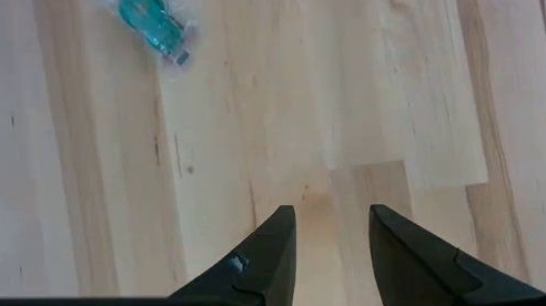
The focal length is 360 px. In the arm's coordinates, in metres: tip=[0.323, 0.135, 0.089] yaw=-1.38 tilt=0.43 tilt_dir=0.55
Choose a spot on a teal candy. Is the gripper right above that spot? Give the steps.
Teal candy: pixel (147, 17)
Going straight down, the gripper lands at: (354, 203)
Offset right in the image ~ -0.116 m
Offset up in the image ~ 0.107 m
Image right, in the arm's axes = (cos(yaw), sin(yaw)) = (cos(-1.38), sin(-1.38)) = (0.190, -0.982)
Image up, in the arm's axes = (-sin(yaw), cos(yaw)) = (0.982, 0.190)
Move = offset right * image right + offset up * image up = -0.116 * (0.190, -0.982) + 0.107 * (0.982, 0.190) = (0.083, 0.134) m
Goal = tip + move = (0.323, 0.135) + (0.083, 0.134) = (0.406, 0.269) m
Distance to move = sqrt(0.083**2 + 0.134**2) = 0.158 m
Lined up (within 0.02 m)? 0.158 >= 0.02, so no
